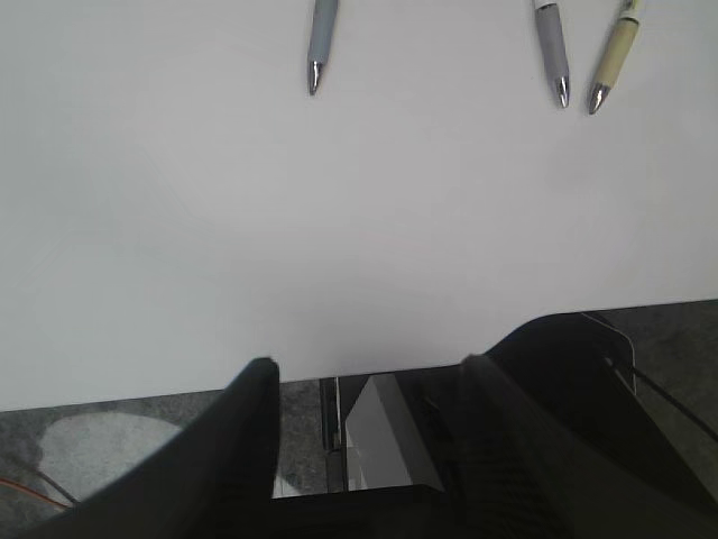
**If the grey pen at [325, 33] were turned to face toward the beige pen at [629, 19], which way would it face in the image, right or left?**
right

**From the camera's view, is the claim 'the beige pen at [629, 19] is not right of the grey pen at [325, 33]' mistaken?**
yes

